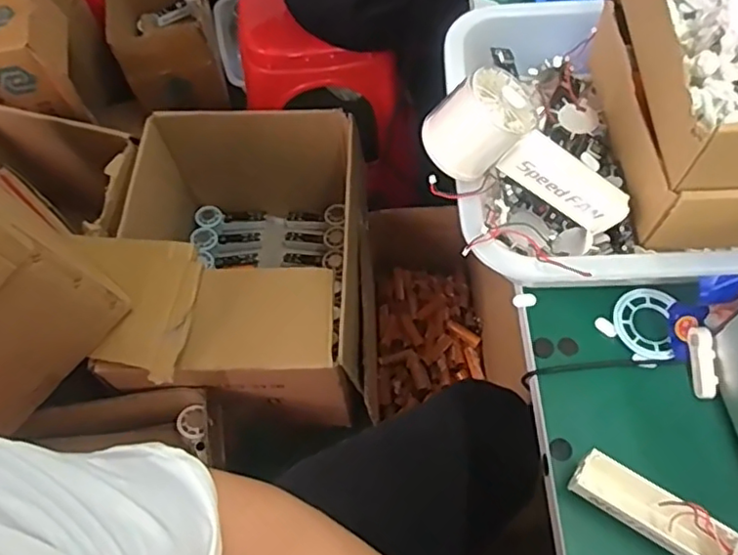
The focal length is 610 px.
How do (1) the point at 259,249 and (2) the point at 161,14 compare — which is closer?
(1) the point at 259,249

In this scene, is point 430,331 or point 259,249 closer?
point 430,331

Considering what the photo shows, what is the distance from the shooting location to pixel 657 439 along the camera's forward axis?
439mm

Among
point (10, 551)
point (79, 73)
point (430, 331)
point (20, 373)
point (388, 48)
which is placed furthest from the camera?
point (79, 73)

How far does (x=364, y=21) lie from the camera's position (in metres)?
0.967

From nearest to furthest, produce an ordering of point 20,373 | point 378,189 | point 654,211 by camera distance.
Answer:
point 654,211
point 20,373
point 378,189

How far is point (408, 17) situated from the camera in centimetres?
96.0

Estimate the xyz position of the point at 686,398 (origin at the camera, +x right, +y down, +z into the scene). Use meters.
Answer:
(0.233, 0.088, 0.446)

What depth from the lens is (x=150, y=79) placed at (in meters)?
1.402

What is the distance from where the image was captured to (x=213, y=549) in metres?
0.379

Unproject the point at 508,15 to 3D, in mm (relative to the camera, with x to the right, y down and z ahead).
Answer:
(117, -221, 513)

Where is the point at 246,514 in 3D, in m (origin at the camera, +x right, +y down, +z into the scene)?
(-0.086, 0.165, 0.424)

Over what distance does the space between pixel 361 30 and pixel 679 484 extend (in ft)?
2.697

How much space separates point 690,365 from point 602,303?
0.076 metres

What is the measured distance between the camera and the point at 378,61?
1.068m

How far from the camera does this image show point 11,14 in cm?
121.4

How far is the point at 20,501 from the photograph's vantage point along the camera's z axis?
0.241 metres

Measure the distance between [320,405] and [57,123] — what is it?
2.299 ft

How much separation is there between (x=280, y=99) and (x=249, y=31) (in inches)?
5.11

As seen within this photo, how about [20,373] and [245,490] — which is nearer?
[245,490]

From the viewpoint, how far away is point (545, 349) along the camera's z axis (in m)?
0.469

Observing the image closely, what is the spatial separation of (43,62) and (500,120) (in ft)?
3.782

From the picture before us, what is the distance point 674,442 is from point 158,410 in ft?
2.567
